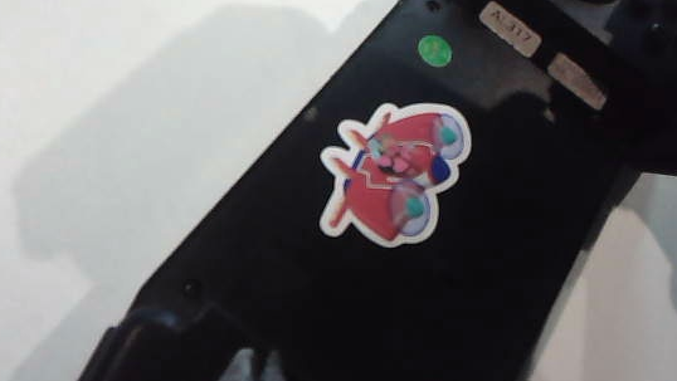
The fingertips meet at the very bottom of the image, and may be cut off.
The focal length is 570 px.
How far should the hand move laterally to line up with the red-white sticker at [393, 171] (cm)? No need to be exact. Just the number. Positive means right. +3
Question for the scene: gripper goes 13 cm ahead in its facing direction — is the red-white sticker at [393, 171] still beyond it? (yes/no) no
